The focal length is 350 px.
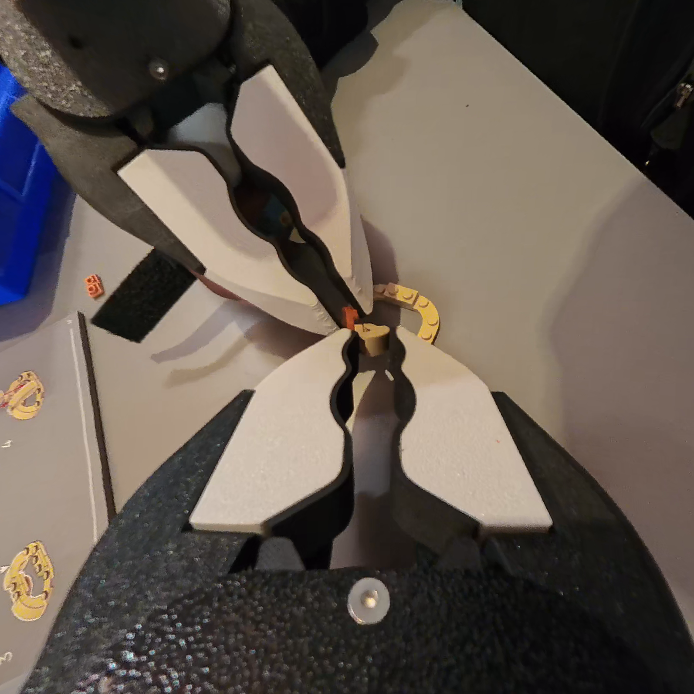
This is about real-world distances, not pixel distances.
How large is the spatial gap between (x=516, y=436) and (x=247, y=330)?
0.512 feet

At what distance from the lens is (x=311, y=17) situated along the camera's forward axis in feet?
0.824

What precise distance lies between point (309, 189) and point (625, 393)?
150 millimetres

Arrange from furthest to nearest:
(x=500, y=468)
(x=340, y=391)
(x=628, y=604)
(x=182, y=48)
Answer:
1. (x=182, y=48)
2. (x=340, y=391)
3. (x=500, y=468)
4. (x=628, y=604)

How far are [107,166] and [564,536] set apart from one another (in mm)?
164

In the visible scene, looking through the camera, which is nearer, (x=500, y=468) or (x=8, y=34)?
(x=500, y=468)

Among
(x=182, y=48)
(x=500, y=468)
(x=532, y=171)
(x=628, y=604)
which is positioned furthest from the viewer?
(x=532, y=171)

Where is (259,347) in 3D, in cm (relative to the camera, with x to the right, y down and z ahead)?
(-4.6, 0.1, 19.2)

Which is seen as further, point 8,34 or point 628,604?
point 8,34

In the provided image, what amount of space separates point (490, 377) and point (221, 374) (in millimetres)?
136

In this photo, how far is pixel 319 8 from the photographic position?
25.2cm

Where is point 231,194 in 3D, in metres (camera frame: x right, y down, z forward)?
(-0.040, -0.054, 0.131)

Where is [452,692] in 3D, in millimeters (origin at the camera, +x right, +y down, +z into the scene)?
(12, 41, 39)

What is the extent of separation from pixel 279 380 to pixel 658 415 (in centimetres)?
14.7

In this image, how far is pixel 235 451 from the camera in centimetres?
7.8

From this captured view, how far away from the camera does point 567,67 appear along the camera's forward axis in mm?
198

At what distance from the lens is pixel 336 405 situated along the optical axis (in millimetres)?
94

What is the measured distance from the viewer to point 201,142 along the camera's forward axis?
0.149 m

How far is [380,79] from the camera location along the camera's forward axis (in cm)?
25.8

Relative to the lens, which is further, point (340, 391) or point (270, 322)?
point (270, 322)

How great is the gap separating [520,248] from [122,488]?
0.233 m

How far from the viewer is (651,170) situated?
6.99 inches

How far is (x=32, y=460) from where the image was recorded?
0.639ft
